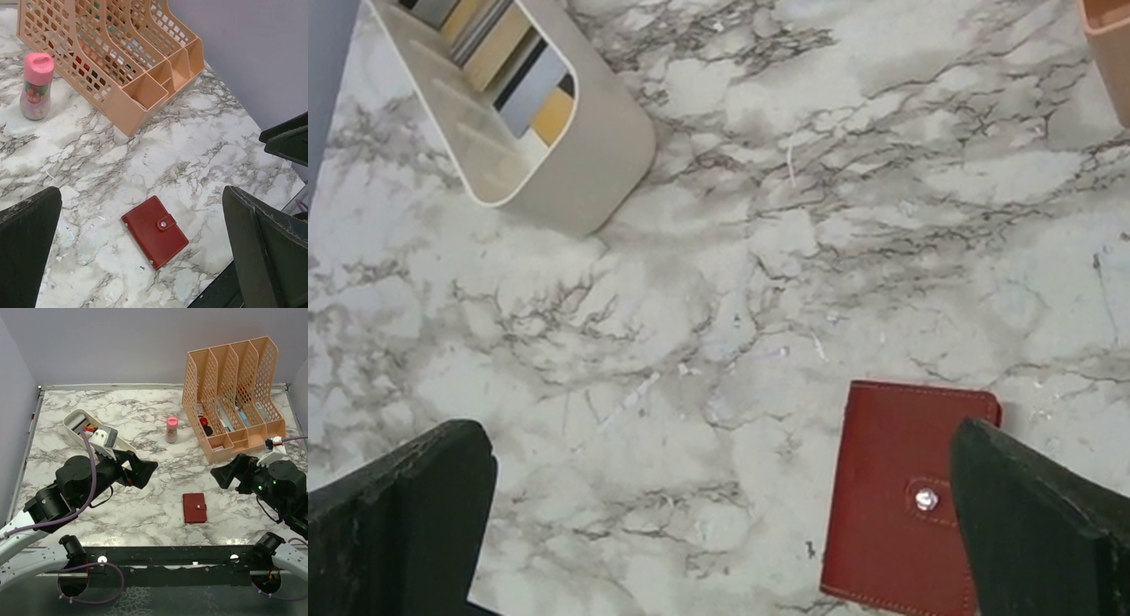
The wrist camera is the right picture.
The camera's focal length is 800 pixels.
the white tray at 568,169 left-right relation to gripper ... left
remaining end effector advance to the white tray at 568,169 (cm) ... 30
